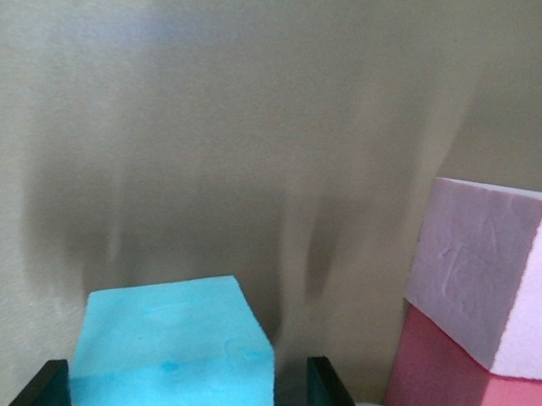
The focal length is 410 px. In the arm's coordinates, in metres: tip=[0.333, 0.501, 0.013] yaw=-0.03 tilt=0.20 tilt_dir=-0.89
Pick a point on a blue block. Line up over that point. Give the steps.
Blue block: pixel (177, 382)
Where the gripper would land: (189, 362)
Offset right in the image ≈ -0.006 m
Offset up in the image ≈ 0.024 m, after correcting for the viewing angle (in raw pixels, the point is below the landing spot)
Image right, in the arm's axes = (cos(yaw), sin(yaw)) = (cos(-0.03), sin(-0.03)) = (1.000, -0.030)
Image up, in the arm's axes = (-sin(yaw), cos(yaw)) = (0.030, 1.000)
Move = offset right * image right + offset up * image up = -0.006 * (1.000, -0.030) + 0.024 * (0.030, 1.000) = (-0.005, 0.024) m
New position = tip + move = (0.333, 0.501) + (-0.005, 0.024) = (0.328, 0.525) m
Distance to move = sqrt((-0.005)^2 + 0.024^2) = 0.025 m
Already lined up (within 0.02 m)? 0.025 >= 0.02, so no
